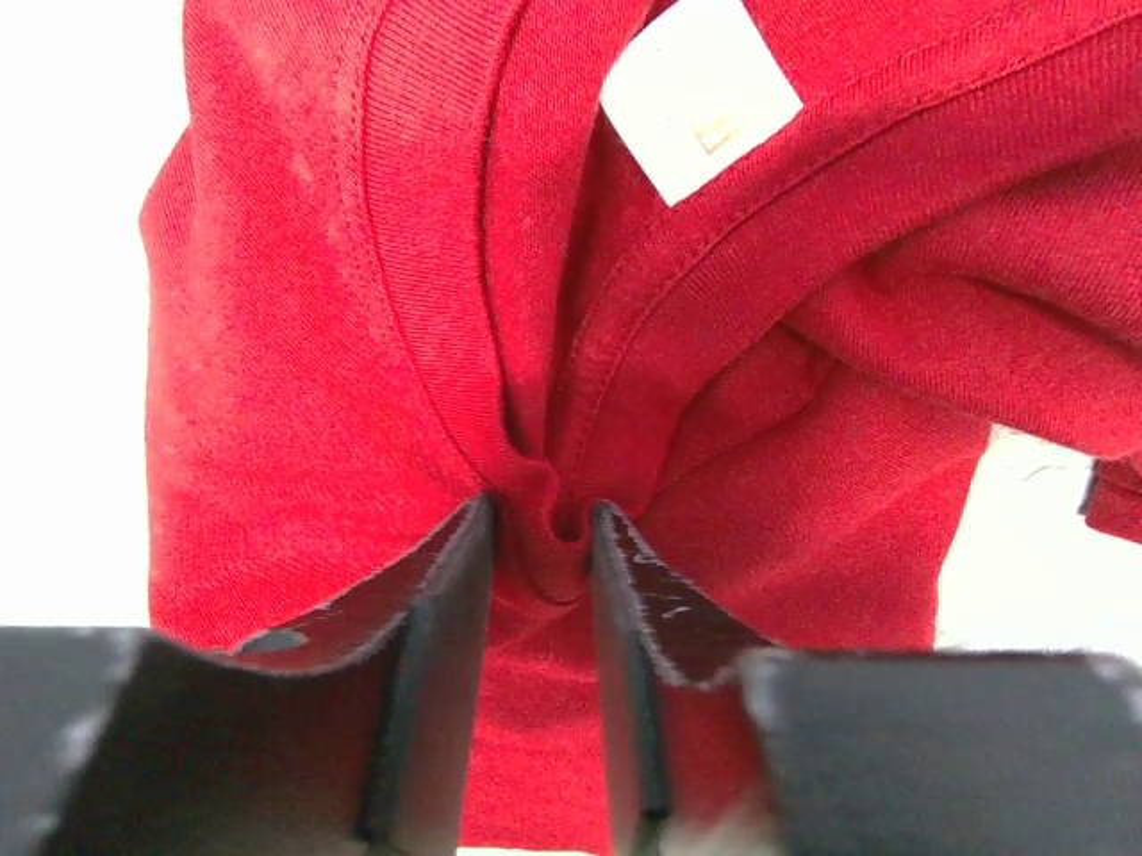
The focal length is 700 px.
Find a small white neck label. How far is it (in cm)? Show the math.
Location: (696, 93)
Opposite edges: (624, 141), (763, 41)
Apparent span = sqrt((763 - 624)^2 + (141 - 41)^2) = 171 px
Actual span ≈ 2.6 cm
Depth = focal length * actual span / apparent span = 700 * 2.6 / 171 = 10.6 cm
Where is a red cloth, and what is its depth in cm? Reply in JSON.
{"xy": [430, 293], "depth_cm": 11.9}
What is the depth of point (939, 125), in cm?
10.1
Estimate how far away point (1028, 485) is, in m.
0.172
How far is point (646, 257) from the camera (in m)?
0.120
